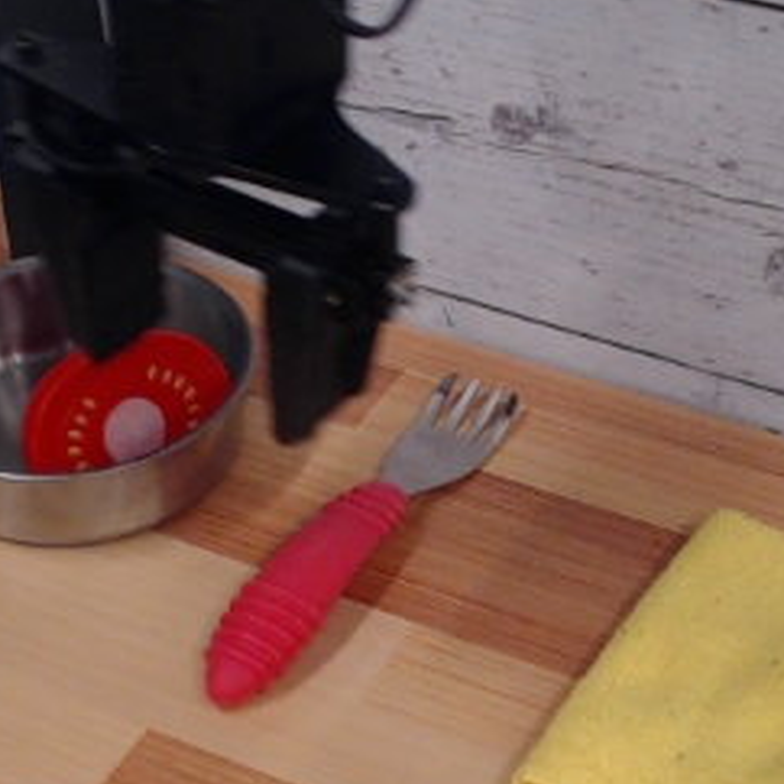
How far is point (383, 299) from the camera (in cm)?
40.3
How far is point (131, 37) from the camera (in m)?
0.386
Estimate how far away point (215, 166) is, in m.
0.396
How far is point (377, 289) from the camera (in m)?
0.402
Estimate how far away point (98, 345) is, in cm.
45.2
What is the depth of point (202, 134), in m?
0.392
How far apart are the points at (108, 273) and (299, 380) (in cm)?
5.9
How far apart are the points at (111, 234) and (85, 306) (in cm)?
1.7
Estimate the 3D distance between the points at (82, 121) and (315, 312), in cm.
7.2
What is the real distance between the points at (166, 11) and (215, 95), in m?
0.018
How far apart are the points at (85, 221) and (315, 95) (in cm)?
5.9
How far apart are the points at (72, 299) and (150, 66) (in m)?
0.071
